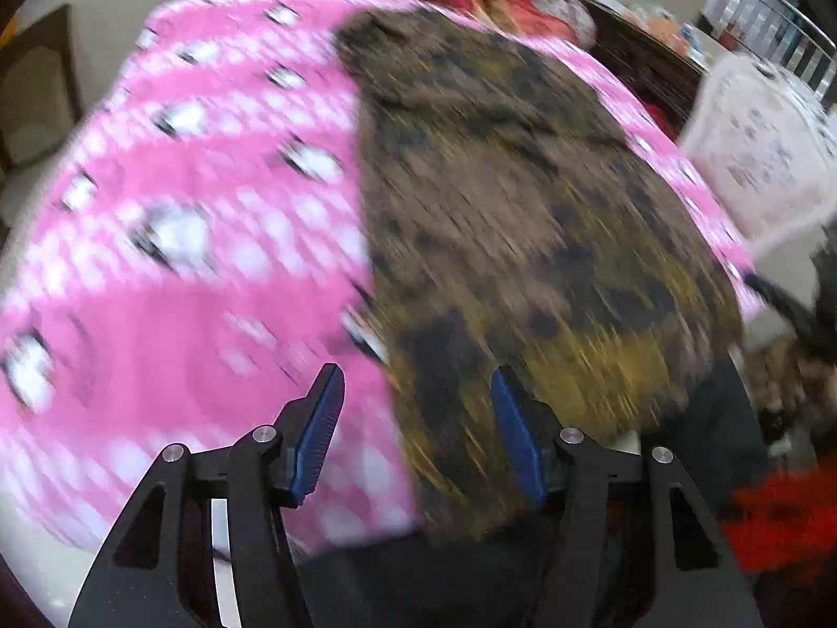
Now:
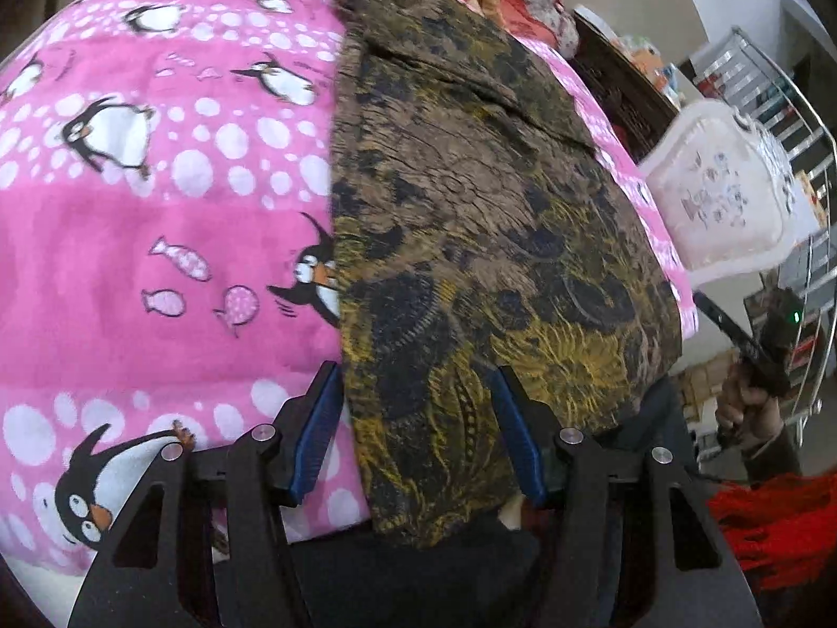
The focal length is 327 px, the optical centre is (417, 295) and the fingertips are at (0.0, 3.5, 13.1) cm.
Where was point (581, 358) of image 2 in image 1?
[617, 364]
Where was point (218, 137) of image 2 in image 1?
[265, 225]
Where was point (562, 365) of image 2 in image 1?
[597, 374]
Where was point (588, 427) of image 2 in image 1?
[625, 429]
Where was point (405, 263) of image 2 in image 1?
[436, 308]
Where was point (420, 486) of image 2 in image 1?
[465, 492]
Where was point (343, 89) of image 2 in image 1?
[365, 155]
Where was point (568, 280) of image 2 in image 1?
[602, 289]
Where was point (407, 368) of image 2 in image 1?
[445, 394]
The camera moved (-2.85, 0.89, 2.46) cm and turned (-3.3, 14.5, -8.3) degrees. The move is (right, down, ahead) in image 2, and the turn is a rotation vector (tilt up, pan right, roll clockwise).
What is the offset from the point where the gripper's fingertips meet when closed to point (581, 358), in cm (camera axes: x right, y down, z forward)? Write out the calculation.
Same point in image 1: (617, 364)
Lens distortion: too large to triangulate
Depth by eye: about 17.9 cm
Right of the camera: about 10.0 cm
Down from the camera: about 3.8 cm
Offset = (right, down, depth) - fingertips = (10.0, 3.8, 17.9) - (0.0, 3.5, 13.1) = (10.0, 0.3, 4.8) cm
Between the fingers? no
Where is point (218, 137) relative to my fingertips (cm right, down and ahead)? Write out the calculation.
Same point in image 1: (265, 225)
Lens distortion: too large to triangulate
Depth by eye: about 11.9 cm
Right of the camera: about -9.3 cm
Down from the camera: about -7.4 cm
Offset = (right, down, depth) - fingertips = (-9.3, -7.4, 11.9) - (0.0, 3.5, 13.1) = (-9.3, -10.9, -1.2) cm
Between the fingers? no
